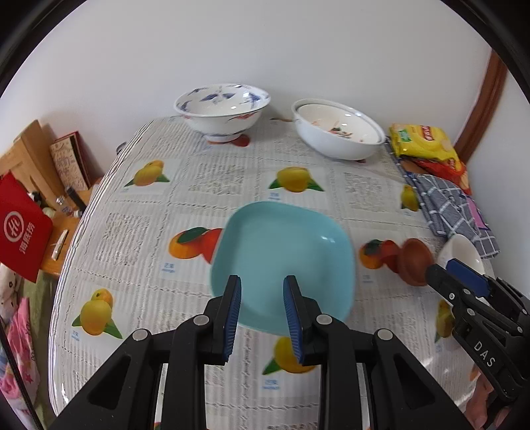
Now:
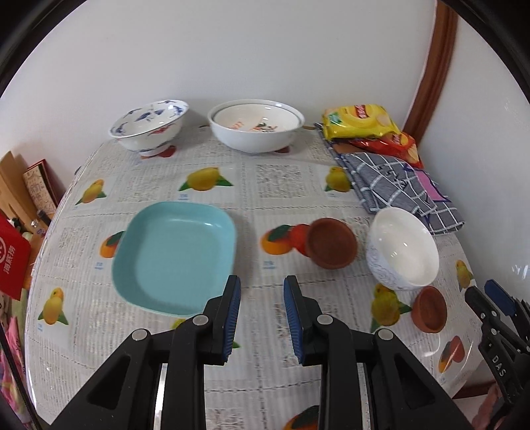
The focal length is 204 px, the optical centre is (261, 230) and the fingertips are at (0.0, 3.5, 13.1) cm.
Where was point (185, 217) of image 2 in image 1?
[291, 221]
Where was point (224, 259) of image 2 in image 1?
[342, 273]
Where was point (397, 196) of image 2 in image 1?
[461, 224]
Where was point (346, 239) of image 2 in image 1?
[429, 260]
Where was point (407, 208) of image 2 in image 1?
[468, 236]
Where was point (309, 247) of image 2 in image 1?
[403, 264]
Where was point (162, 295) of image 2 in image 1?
[269, 310]
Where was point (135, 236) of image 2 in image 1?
[231, 239]
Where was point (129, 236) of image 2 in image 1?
[227, 238]
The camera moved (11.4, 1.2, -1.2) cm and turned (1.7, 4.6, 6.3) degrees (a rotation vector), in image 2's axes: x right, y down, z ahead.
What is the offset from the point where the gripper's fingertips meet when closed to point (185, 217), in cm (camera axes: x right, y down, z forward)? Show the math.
In image 1: (291, 221)
Lens distortion: small
Corrected for the turn = (291, 221) rotated by (-1.7, -4.6, -6.3) degrees = (274, 225)
Shift in x = 274 - 185 = 89 px
Pixels from centre = 274 - 261 = 13 px
Depth = (focal length * move right - pixels from centre * move ahead) / shift = (204 * 11.4 - 13 * (-1.2)) / 89 = (2325.6 - (-15.6)) / 89 = 2341.2 / 89 = 26.3 cm
Right of the camera ≈ -10.4 cm
Down from the camera ≈ -1.7 cm
From the fingertips = (right, down, depth) - fingertips = (-10.4, -1.7, 26.3) - (0.0, 3.5, 13.1) = (-10.4, -5.2, 13.2) cm
Between the fingers? no
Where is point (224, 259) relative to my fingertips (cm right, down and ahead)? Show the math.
In image 1: (342, 273)
Lens distortion: small
Corrected for the turn = (342, 273) rotated by (-1.7, -4.6, -6.3) degrees = (328, 270)
Shift in x = 328 - 224 = 104 px
Pixels from centre = 328 - 261 = 67 px
Depth = (focal length * move right - pixels from centre * move ahead) / shift = (204 * 11.4 - 67 * (-1.2)) / 104 = (2325.6 - (-80.4)) / 104 = 2406 / 104 = 23.1 cm
Right of the camera = (x - centre x) * depth / focal length = (224 - 261) * 23.1 / 204 = -4.2 cm
Down from the camera = (y - centre y) * depth / focal length = (259 - 230) * 23.1 / 204 = 3.3 cm
From the fingertips = (right, down, depth) - fingertips = (-4.2, 3.3, 23.1) - (0.0, 3.5, 13.1) = (-4.2, -0.2, 10.0) cm
Between the fingers? no
